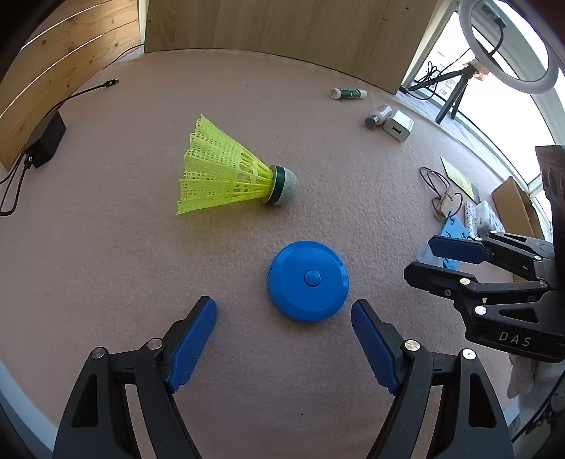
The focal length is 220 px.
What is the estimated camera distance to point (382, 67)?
28.8 cm

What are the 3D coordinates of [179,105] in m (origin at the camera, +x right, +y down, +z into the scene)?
(-0.117, -0.151, 0.188)

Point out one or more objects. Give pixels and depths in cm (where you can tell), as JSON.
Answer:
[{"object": "yellow shuttlecock", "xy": [226, 177], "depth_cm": 11.5}, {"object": "black adapter", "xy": [44, 139]}, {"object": "round blue tape-measure case", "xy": [308, 280], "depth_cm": 12.5}]

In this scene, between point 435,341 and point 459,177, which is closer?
point 435,341

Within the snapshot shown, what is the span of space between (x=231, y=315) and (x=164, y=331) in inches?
1.70

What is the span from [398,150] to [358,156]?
7.7cm

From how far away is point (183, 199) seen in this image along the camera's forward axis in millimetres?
105

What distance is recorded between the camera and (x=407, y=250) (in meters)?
0.166

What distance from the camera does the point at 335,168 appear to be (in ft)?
0.612

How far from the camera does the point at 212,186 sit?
11.2 cm

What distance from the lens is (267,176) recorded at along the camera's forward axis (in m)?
0.135

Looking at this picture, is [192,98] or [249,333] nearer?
[249,333]

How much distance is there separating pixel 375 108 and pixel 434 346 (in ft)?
1.056

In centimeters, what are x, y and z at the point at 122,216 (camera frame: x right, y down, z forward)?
(-12.0, -1.8, 12.9)

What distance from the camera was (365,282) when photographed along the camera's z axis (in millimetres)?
147

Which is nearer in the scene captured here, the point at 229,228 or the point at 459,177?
the point at 229,228

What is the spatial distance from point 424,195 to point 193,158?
230mm

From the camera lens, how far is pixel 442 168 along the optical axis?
245 millimetres
